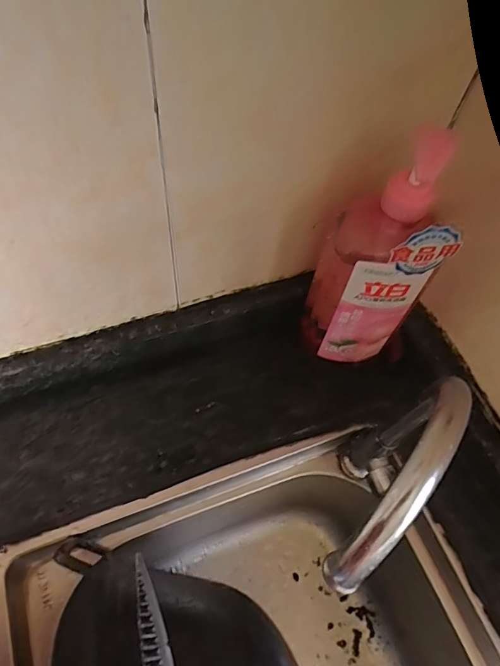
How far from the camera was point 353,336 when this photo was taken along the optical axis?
434mm

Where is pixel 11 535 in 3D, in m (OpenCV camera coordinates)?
(-0.205, 0.174, 0.389)

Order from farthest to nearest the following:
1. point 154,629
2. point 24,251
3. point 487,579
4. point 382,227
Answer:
point 487,579 → point 382,227 → point 24,251 → point 154,629

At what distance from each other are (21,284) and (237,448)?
23.9 cm

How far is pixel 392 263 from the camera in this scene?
0.345 m

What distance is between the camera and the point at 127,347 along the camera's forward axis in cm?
44.5

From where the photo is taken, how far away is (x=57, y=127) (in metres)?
0.231

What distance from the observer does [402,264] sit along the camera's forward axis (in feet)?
1.132

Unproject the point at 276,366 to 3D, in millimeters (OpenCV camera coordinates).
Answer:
(28, 36, 480)

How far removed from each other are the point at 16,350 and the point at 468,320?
0.429 meters

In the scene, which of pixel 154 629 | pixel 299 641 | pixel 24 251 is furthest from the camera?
pixel 299 641

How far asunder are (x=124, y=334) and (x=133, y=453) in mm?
114

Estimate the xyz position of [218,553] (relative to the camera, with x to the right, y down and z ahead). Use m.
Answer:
(-0.039, 0.273, 0.558)

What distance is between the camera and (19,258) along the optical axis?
321 millimetres

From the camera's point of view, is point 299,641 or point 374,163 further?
point 299,641

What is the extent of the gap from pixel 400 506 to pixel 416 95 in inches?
11.41

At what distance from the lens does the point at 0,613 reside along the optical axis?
0.370 m

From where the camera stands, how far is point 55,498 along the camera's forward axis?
1.333ft

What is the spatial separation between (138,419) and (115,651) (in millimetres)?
196

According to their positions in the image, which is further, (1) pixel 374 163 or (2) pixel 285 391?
(2) pixel 285 391

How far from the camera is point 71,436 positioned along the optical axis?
433mm

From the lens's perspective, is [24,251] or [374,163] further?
[374,163]

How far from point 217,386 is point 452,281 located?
0.256 meters
